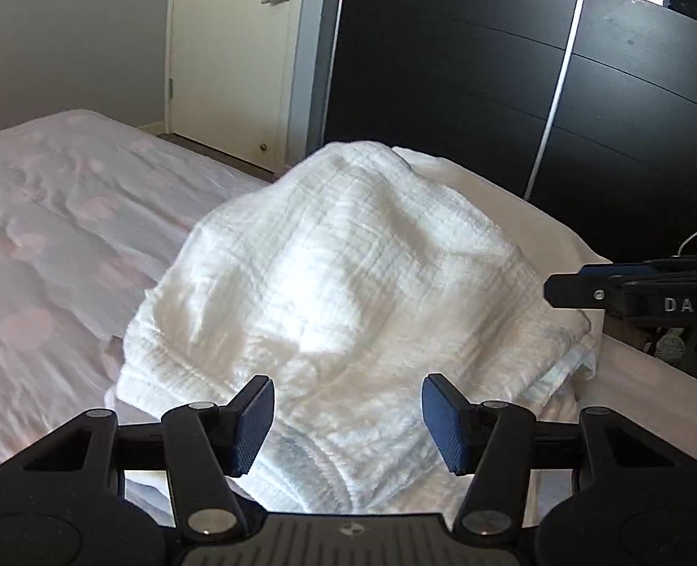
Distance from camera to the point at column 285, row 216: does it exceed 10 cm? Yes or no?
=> yes
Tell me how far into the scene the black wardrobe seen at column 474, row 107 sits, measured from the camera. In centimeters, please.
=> 157.7
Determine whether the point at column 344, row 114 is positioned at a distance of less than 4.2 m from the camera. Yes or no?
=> yes
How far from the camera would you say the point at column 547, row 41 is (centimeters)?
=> 133.1
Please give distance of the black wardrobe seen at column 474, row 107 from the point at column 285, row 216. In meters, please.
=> 1.484
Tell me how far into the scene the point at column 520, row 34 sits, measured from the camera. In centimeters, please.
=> 136.5
